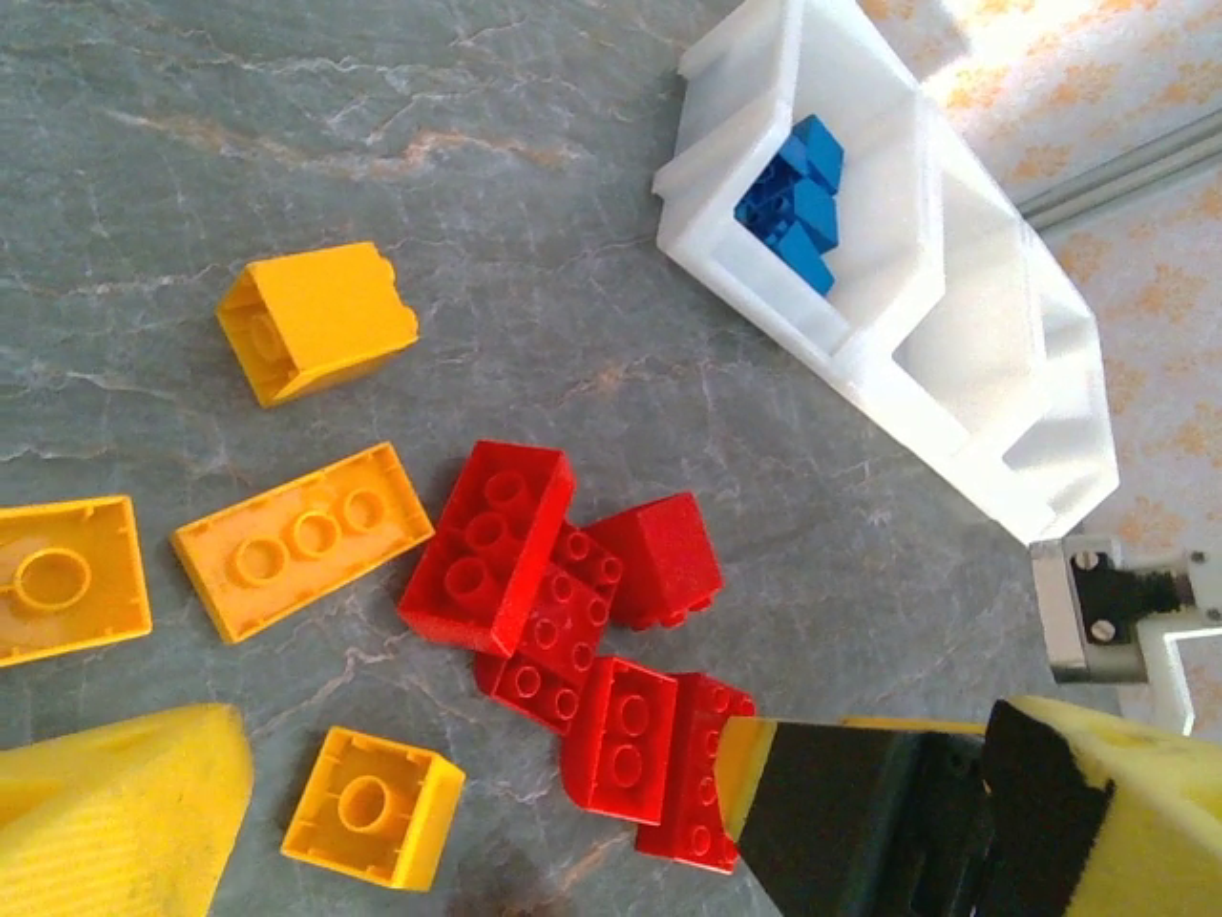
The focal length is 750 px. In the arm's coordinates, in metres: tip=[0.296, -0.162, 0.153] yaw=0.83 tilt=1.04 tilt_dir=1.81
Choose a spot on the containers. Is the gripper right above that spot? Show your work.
Containers: pixel (898, 327)
Where the gripper would land: (242, 736)
Error right in the picture ≈ 0.259 m
Error up in the picture ≈ 0.185 m
Picture right, in the arm's axes = (cos(yaw), sin(yaw)) = (cos(0.83), sin(0.83)) = (0.675, 0.738)
Picture up, in the arm's axes = (-sin(yaw), cos(yaw)) = (-0.738, 0.675)
Move = error right * picture right + error up * picture up = 0.259 * (0.675, 0.738) + 0.185 * (-0.738, 0.675) = (0.038, 0.316) m
Goal = tip + move = (0.296, -0.162) + (0.038, 0.316) = (0.334, 0.154) m
Length of the move = sqrt(0.038^2 + 0.316^2) = 0.318 m
Lined up (within 0.02 m)? 0.318 >= 0.02, so no
